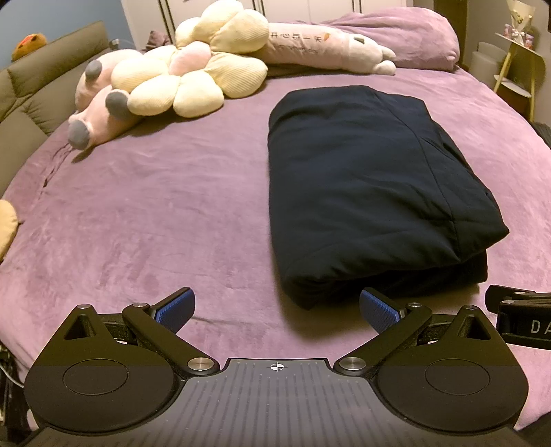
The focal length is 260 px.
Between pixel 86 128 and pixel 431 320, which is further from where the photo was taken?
pixel 86 128

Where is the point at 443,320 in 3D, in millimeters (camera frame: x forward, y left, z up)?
(81, -66, -36)

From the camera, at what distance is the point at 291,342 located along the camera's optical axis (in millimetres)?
248

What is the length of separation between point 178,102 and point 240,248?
491 millimetres

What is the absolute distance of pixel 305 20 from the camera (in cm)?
160.7

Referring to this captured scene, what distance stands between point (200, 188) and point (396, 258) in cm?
33.5

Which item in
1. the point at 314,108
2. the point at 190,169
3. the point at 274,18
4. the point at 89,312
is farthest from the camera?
the point at 274,18

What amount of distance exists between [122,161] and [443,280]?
680mm

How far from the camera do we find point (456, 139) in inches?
16.31

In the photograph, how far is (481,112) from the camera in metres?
0.476

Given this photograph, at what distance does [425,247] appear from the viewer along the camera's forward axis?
0.190 m

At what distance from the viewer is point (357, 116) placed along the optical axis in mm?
293

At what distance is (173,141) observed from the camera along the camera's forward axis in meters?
0.553

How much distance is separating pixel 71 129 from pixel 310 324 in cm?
83.5

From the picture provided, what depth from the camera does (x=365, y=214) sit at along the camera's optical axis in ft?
0.688

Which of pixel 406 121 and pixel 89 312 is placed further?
pixel 406 121

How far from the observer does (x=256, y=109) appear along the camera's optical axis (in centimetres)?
59.4

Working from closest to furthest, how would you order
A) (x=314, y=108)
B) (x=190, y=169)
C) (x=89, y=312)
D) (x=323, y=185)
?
(x=89, y=312)
(x=323, y=185)
(x=314, y=108)
(x=190, y=169)

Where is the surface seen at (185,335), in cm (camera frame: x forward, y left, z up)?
(26.5, 10.5, -12.4)

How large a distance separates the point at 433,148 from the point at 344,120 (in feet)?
0.383

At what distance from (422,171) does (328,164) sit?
0.098 meters

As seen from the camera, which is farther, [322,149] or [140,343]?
[322,149]

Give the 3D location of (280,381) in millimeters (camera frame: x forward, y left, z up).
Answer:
(56, -1, -38)
